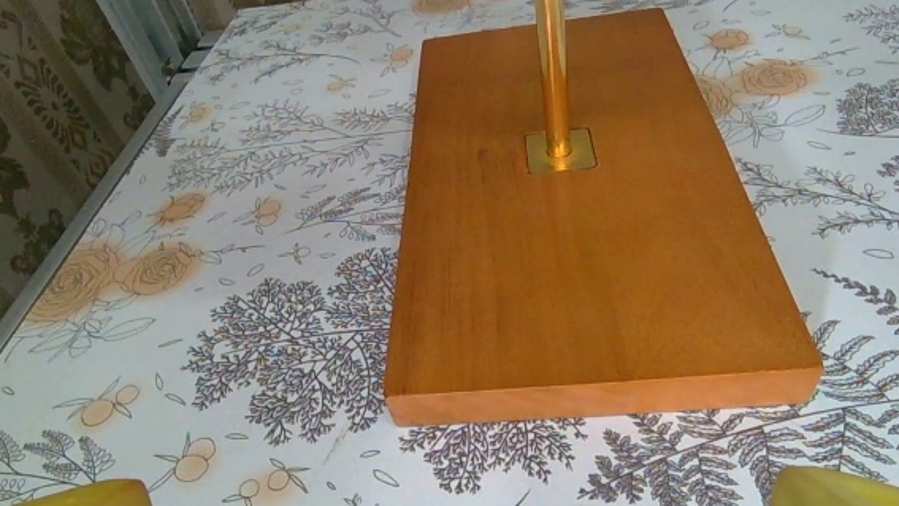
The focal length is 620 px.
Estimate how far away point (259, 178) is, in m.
0.292
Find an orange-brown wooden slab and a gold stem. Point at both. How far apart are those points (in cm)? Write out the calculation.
Orange-brown wooden slab: pixel (593, 222), depth ≈ 21.1 cm
Gold stem: pixel (546, 24), depth ≈ 20.1 cm
Difference across the image ≈ 6.6 cm
Depth difference = 21.1 − 20.1 = 1.0 cm
Straight-line distance = √(difference across the image² + depth difference²) = √(6.6² + 1.0²) = 6.7 cm
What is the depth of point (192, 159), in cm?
31.3
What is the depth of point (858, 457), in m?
0.162
